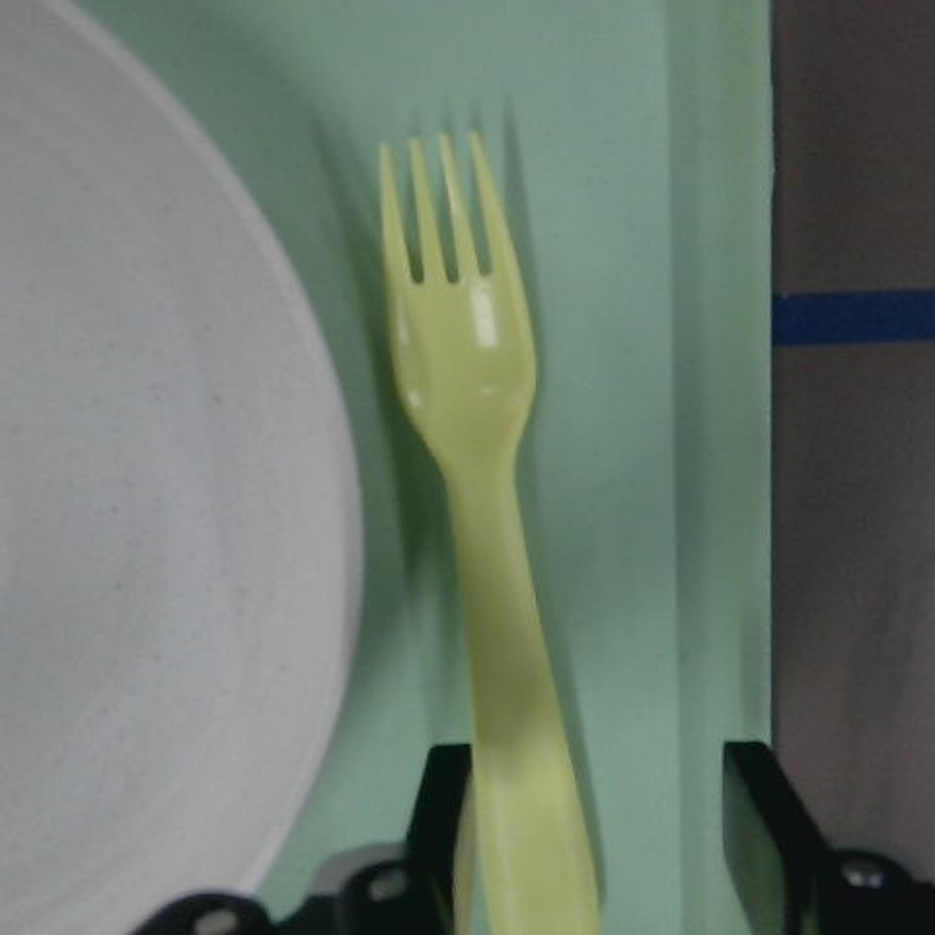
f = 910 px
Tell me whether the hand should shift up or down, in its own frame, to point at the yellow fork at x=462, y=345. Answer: Up
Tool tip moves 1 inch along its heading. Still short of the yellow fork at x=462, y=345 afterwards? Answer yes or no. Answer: No
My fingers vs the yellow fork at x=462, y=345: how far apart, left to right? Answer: 2.4 centimetres to the left
